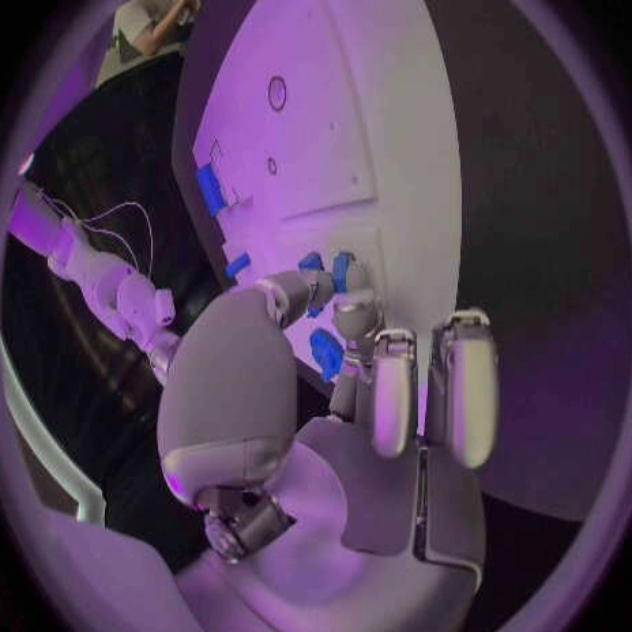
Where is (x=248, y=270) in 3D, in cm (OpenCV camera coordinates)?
(-11.4, -6.1, 29.5)

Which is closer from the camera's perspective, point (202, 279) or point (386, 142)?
point (386, 142)

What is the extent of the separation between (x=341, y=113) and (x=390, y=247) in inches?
3.00

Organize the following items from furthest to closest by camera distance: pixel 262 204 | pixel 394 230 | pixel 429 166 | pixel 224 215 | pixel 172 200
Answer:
pixel 172 200
pixel 224 215
pixel 262 204
pixel 394 230
pixel 429 166

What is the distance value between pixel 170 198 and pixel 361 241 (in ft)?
2.123

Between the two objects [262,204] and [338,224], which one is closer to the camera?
[338,224]

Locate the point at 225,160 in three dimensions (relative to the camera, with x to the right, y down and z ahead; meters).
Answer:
(-0.105, -0.143, 0.168)

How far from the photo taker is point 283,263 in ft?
0.700

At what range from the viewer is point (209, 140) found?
0.193m

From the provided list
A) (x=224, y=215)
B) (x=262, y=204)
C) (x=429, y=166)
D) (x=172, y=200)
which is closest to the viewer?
(x=429, y=166)

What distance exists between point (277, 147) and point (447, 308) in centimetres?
16.5

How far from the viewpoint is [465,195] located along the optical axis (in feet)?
0.225

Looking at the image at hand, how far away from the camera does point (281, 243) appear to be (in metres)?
0.198

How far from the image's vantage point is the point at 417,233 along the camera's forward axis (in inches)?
3.86

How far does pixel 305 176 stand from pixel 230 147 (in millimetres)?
113

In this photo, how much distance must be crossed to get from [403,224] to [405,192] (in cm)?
1.6

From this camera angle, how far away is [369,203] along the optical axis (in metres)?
0.110

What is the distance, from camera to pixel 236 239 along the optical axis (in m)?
0.283

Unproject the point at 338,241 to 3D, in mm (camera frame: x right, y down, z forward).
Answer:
(17, -46, 138)

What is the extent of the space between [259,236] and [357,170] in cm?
16.3

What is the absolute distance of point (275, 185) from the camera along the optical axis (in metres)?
0.153

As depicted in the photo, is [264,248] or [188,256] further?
[188,256]

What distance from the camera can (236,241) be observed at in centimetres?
28.7
